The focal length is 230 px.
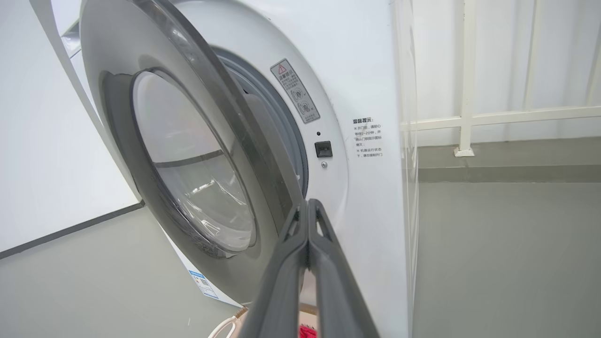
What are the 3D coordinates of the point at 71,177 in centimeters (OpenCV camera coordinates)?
(-124.8, 3.7, 119.8)

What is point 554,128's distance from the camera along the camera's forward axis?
0.94 m

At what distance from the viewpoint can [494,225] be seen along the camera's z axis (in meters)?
0.74

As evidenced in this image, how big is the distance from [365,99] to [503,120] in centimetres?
101.7

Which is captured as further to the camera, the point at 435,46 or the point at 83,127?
the point at 83,127

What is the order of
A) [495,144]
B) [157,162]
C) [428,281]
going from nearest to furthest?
[157,162], [428,281], [495,144]

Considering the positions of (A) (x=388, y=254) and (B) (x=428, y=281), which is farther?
(B) (x=428, y=281)

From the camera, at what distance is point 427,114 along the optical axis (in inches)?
41.54

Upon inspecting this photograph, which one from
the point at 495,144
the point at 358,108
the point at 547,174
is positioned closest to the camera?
the point at 358,108

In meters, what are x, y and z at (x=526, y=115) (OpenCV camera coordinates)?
(0.909, -0.224, 0.885)

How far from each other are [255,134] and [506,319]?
691mm

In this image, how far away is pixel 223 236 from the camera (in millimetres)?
473

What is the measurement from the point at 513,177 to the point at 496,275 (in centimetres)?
50.3

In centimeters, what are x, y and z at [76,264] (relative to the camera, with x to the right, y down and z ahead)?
(-111.2, 46.2, 108.4)

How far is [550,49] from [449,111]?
0.40 meters

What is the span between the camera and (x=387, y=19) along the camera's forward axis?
0.22 meters

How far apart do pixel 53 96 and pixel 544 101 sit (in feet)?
7.49

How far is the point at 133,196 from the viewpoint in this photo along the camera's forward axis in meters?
1.44

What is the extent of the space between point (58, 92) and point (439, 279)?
1871mm

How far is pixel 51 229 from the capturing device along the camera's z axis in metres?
1.15

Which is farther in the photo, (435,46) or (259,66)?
(435,46)

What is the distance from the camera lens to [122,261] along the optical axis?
3.538ft

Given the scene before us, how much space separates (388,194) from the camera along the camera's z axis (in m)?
0.30
